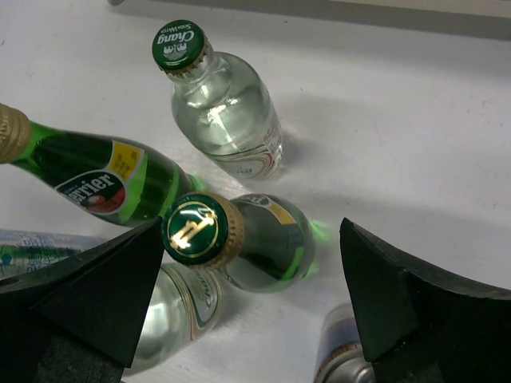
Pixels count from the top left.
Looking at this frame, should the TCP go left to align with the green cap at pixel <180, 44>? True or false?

true

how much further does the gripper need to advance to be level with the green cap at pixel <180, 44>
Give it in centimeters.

about 6.4 centimeters

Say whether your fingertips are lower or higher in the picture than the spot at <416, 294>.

higher

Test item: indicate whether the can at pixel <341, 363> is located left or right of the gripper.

right

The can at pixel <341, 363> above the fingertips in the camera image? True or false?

false

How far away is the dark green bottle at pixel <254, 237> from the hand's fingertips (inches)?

about 0.3 inches

